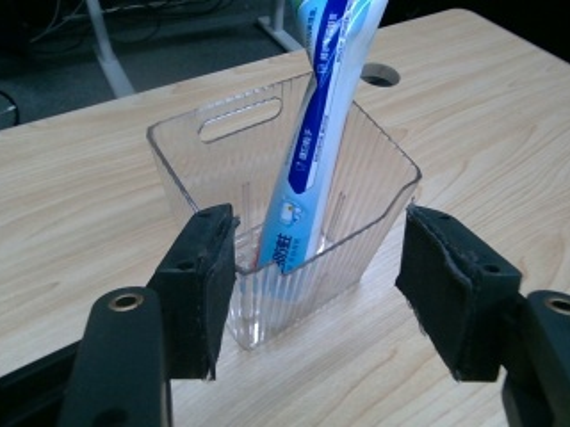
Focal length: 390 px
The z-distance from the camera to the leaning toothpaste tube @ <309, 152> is 0.192 m.
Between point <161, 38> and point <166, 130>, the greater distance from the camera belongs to point <161, 38>.
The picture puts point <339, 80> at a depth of 0.184 m.
